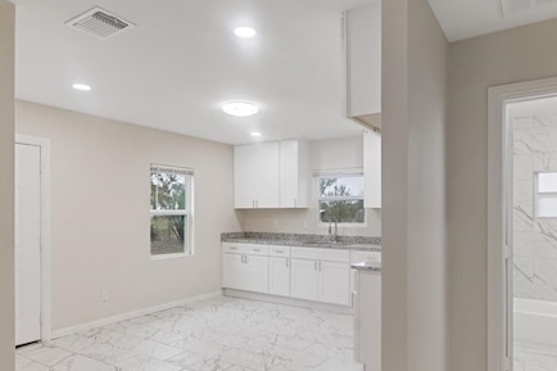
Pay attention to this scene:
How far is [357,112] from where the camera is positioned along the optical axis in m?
2.16

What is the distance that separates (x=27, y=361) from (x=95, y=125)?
2.65 meters

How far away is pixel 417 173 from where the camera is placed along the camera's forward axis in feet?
6.11

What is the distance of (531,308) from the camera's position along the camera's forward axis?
421 centimetres

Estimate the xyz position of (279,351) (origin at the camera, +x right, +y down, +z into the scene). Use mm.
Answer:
(8, 1643, 3571)

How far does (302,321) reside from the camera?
4.64 m

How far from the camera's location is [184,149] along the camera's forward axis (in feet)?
18.7

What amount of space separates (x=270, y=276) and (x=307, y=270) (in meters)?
0.67

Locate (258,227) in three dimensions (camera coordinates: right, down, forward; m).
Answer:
(-0.35, 0.77, 6.63)

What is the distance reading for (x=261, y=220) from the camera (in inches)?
260

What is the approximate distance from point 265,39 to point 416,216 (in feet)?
5.11

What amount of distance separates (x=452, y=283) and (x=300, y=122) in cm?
302

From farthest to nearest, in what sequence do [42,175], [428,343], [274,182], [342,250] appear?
[274,182] → [342,250] → [42,175] → [428,343]

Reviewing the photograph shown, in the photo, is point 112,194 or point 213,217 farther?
point 213,217

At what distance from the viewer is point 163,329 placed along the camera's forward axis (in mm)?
4274

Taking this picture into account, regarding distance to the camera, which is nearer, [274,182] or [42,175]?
[42,175]

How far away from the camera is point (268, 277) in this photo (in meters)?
5.65

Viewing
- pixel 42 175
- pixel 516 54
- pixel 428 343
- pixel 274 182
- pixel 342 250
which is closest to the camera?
pixel 428 343

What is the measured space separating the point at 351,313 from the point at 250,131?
2.94 meters

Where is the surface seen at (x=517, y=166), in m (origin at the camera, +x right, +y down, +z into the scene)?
(2.91, -0.22, 4.53)

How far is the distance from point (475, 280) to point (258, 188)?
4210mm

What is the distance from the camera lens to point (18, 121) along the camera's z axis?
3.88 m

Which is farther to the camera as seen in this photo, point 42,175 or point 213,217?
point 213,217
